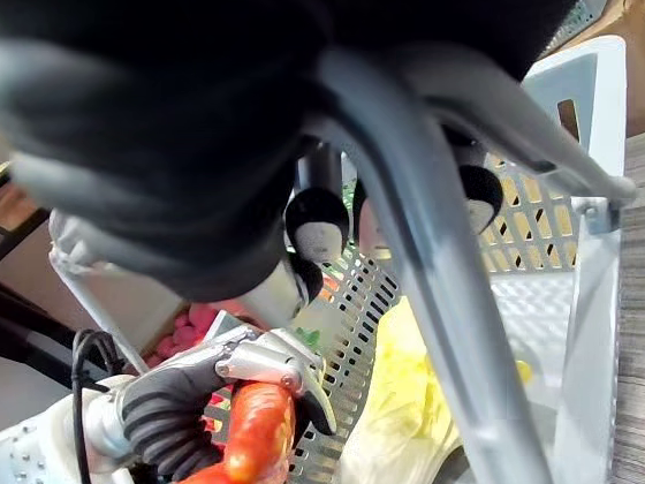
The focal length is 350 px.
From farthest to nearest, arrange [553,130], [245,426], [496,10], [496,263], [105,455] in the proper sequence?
[496,263], [105,455], [245,426], [553,130], [496,10]

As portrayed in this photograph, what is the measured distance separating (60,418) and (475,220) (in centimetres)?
25.6

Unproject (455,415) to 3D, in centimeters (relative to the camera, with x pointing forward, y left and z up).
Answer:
(6.4, -2.5, -3.3)

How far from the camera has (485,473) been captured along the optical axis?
6.4 centimetres

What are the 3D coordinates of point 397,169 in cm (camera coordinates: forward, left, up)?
(5.6, -1.2, 1.1)

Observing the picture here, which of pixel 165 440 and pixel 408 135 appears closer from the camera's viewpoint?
pixel 408 135

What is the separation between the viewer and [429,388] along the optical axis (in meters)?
0.288

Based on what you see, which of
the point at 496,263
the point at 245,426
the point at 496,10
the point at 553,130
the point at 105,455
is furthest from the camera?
the point at 496,263

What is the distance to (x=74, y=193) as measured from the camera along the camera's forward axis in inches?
2.13

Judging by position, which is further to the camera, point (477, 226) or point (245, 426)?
point (245, 426)

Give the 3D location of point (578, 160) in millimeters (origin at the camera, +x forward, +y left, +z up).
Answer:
(98, -70, 22)

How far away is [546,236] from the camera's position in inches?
12.38

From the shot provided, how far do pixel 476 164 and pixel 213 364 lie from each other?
0.151 metres

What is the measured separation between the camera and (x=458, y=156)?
8.3 cm

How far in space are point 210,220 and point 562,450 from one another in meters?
0.164

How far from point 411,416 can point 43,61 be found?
31.6cm

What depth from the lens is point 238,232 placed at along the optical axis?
2.72 inches

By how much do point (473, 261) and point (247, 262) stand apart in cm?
4.5

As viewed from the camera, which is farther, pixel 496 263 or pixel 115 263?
pixel 496 263

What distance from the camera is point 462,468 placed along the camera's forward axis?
28.3 cm

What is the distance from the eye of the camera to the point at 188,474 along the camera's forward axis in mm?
176

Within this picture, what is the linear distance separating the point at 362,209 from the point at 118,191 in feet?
0.198

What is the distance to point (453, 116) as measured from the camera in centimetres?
6.5
